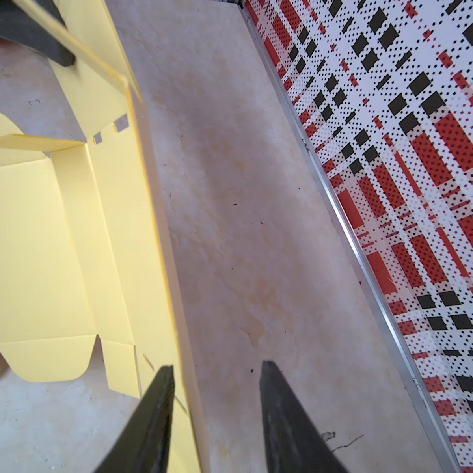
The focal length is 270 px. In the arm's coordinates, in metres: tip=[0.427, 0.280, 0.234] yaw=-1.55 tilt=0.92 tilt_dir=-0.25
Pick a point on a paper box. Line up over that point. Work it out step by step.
Paper box: pixel (15, 245)
Where the gripper would land: (144, 363)
Gap right in the picture ≈ -0.112 m
Gap up in the picture ≈ 0.079 m
Picture right, in the arm's axes = (cos(yaw), sin(yaw)) = (cos(-1.55), sin(-1.55)) = (0.021, -1.000)
Picture up, in the arm's axes = (-sin(yaw), cos(yaw)) = (1.000, 0.021)
Move = gap right × picture right + gap up × picture up = -0.112 × (0.021, -1.000) + 0.079 × (1.000, 0.021) = (0.077, 0.114) m
Goal = tip + move = (0.427, 0.280) + (0.077, 0.114) = (0.504, 0.394) m
Length of the move = √(0.077² + 0.114²) = 0.138 m
Already lined up (within 0.02 m)? 0.138 ≥ 0.02, so no
